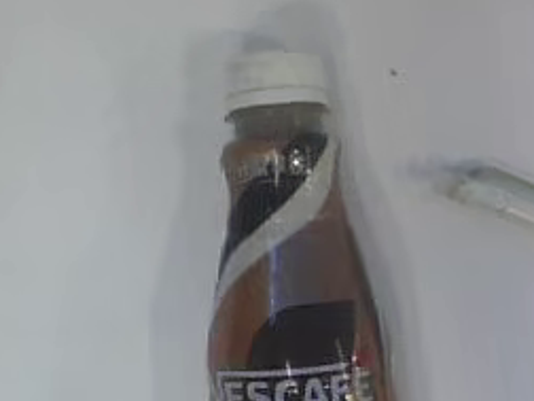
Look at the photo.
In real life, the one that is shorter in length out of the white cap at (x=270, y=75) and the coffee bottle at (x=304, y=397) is the white cap.
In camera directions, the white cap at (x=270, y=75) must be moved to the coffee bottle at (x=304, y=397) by 11 millimetres to the right, 94 millimetres down and 17 millimetres back.
